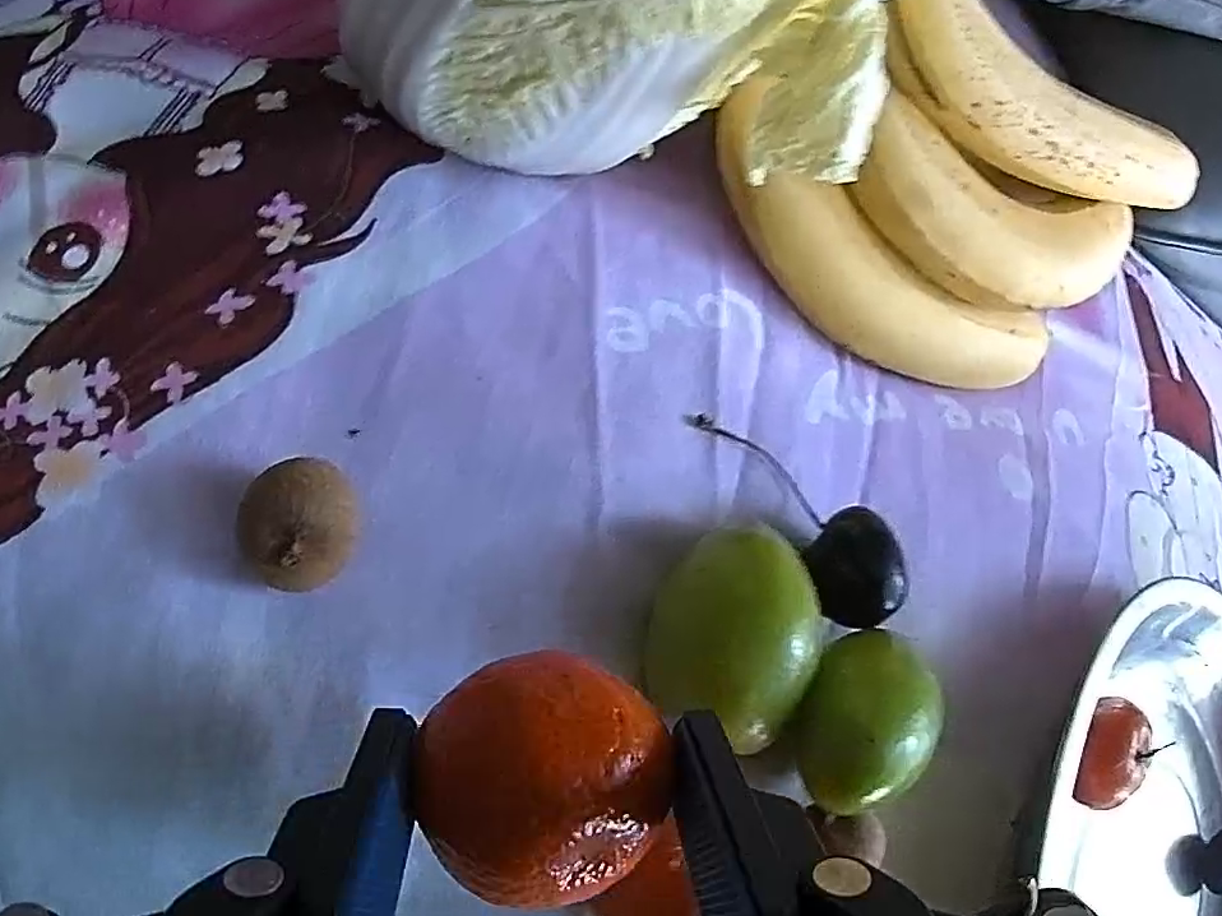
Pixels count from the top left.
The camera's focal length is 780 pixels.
further back: the brown longan or the orange tangerine ... The brown longan
the orange tangerine grasp width ... 0.04 metres
3D distance between the brown longan @ [297, 523] and the orange tangerine @ [527, 753] ... 0.07 metres
